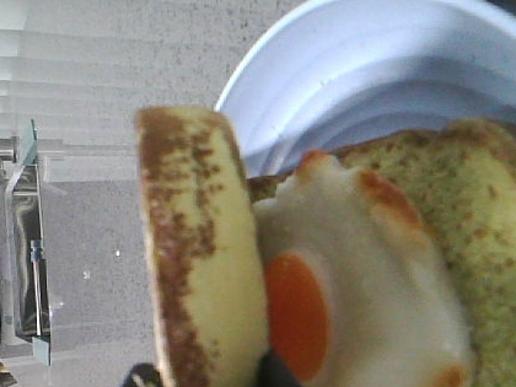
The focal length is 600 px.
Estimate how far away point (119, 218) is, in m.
0.496
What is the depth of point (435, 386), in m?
0.134
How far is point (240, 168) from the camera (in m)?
0.107
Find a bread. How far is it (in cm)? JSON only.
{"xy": [198, 222], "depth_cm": 10.0}
